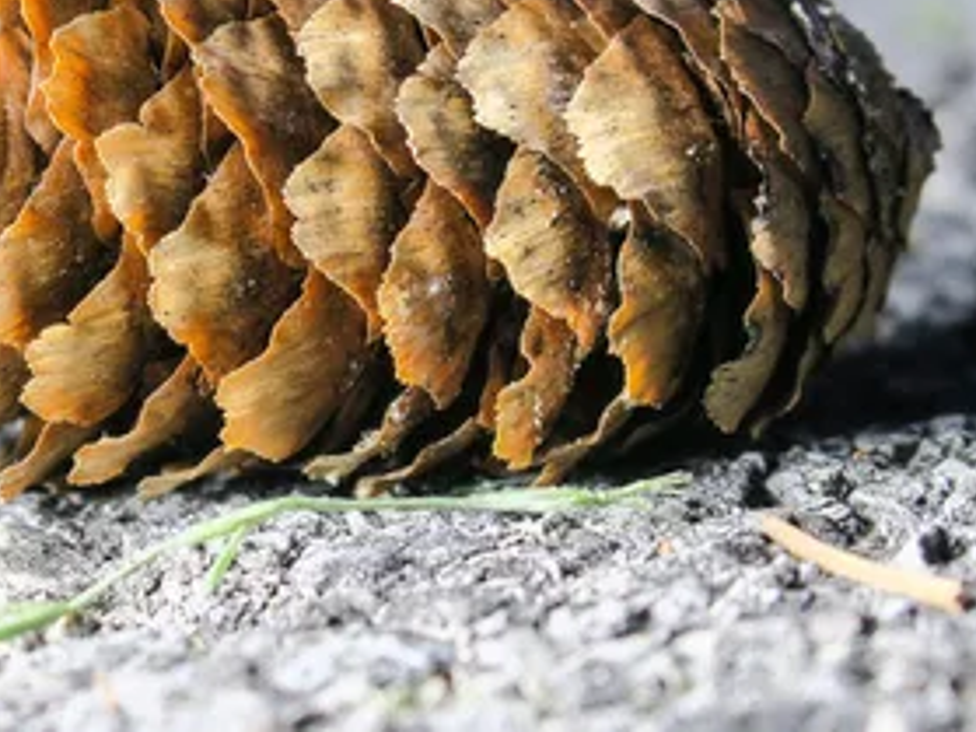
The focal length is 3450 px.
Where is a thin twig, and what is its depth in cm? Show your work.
Position in the image: (865, 569)
Edge pixels: (760, 527), (967, 607)
Size in pixels = √((967 - 760)² + (607 - 527)²) = 222 px
True size ≈ 1.1 cm
Depth = focal length × true size / size in pixels = 3450 × 1.1 / 222 = 17.1 cm
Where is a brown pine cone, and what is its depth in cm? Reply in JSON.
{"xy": [204, 169], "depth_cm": 18.9}
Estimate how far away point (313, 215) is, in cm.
18.6
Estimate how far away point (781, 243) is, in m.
0.189
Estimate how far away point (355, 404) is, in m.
0.193
